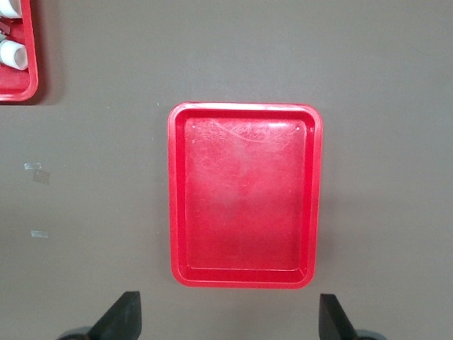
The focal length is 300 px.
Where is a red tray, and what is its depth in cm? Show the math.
Pixel: (245, 164)
Endpoints: (242, 286), (245, 103)
Span in pixels = sqrt((245 - 242)**2 + (286 - 103)**2) = 183 px
True span ~ 33.4 cm
Depth = focal length * true span / span in pixels = 300 * 33.4 / 183 = 54.8 cm
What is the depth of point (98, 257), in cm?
58.9
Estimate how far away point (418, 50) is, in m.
0.524
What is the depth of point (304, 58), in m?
0.528
